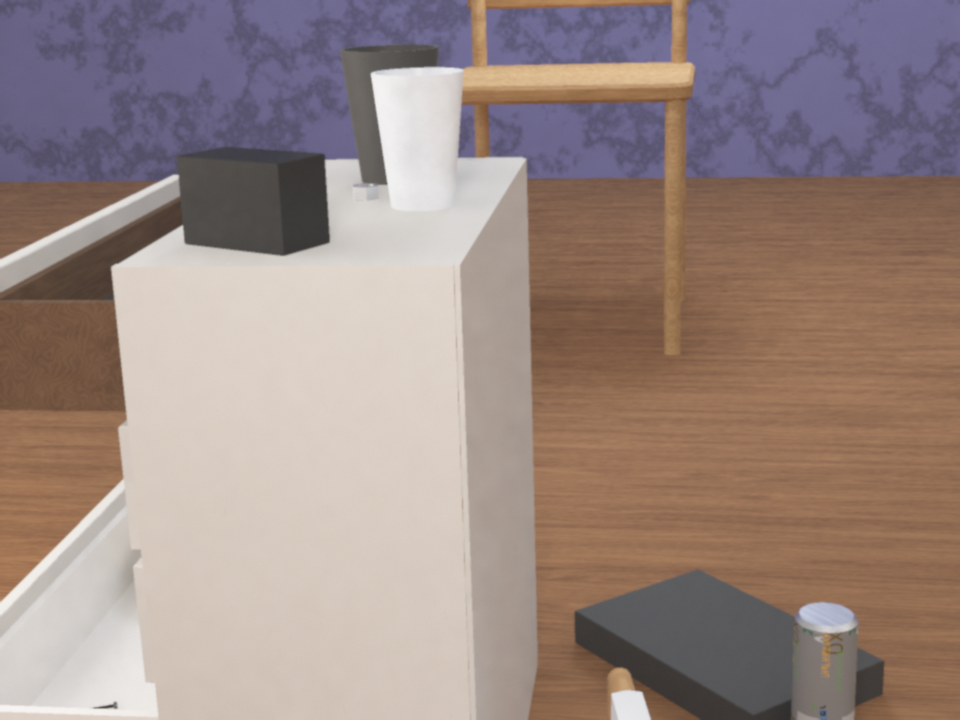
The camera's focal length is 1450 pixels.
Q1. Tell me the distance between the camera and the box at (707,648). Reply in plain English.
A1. Approximately 5 feet.

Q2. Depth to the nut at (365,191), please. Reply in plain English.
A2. Maybe 4 feet.

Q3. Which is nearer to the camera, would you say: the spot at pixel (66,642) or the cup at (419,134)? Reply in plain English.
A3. Going with the cup at (419,134).

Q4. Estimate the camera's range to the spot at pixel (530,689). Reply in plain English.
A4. The spot at pixel (530,689) sits about 4 feet away.

